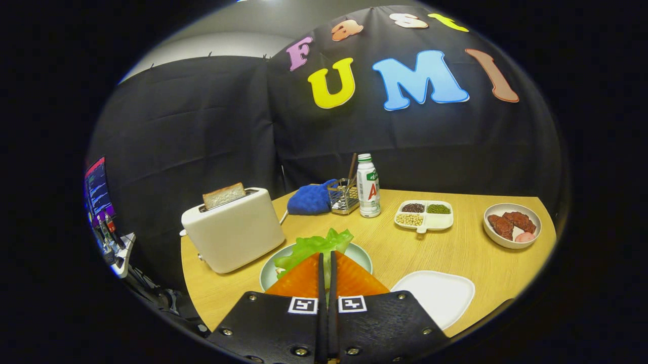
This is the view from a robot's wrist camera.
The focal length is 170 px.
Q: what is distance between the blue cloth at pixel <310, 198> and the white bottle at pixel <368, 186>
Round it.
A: Approx. 22 cm.
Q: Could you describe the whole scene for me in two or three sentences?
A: A wooden table holds a white toaster, a plate of lettuce, a blue cloth item, a white bottle, a divided tray of small foods, a bowl of reddish-brown food and an empty white plate. Behind it hangs a black curtain with colourful letters spelling "Fast UMI". A gripper with two orange fingers reaches in from the bottom of the view.
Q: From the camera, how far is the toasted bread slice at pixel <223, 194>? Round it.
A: Approx. 34 cm.
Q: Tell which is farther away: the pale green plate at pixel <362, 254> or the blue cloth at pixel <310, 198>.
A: The blue cloth.
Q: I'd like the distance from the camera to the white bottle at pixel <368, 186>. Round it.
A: Approx. 46 cm.
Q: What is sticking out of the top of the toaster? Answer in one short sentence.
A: A slice of bread is sticking out of the toaster.
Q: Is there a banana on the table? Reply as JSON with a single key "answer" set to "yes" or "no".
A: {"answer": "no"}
